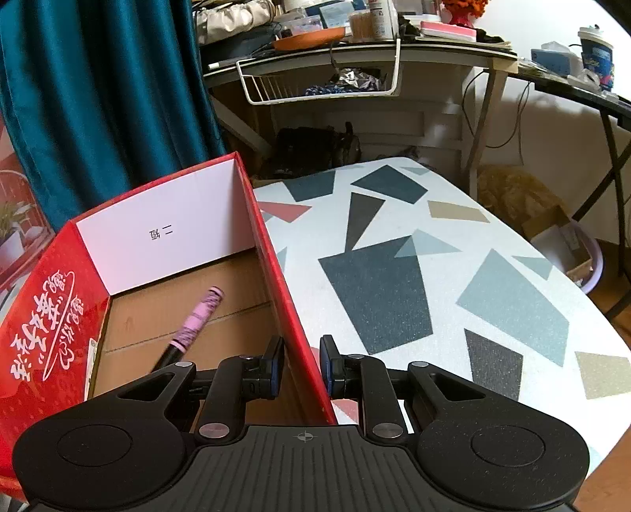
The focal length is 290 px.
1. How far off is the spot at (232,251) from whoever took this picture? Report lengths in millimeters.
about 342 millimeters
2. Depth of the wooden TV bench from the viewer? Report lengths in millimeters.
not visible
3. In this photo, does the spot at (235,145) lie less than 700 millimeters from the point the shot was taken from? True or false?
false
